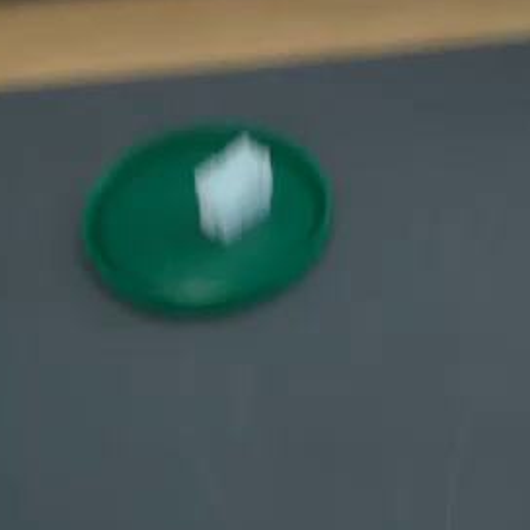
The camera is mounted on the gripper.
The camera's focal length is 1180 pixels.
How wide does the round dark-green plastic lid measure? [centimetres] 8.8 centimeters
